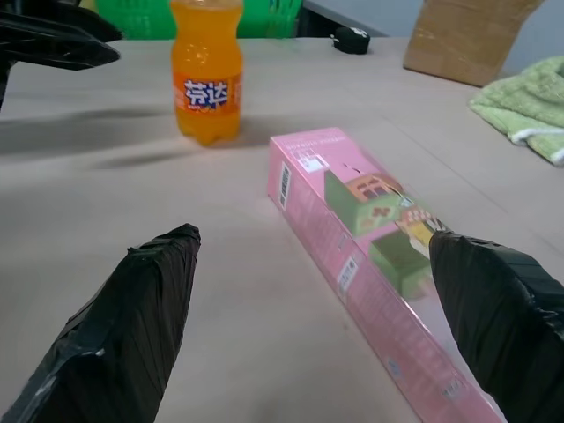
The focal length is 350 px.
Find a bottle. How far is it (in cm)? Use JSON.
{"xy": [206, 52], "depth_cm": 27.8}
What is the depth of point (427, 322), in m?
0.150
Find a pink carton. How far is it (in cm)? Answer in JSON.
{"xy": [361, 226], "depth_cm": 18.9}
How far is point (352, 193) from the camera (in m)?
0.209
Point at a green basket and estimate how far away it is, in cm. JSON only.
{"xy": [144, 19], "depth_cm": 57.2}
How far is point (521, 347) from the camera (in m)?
0.063
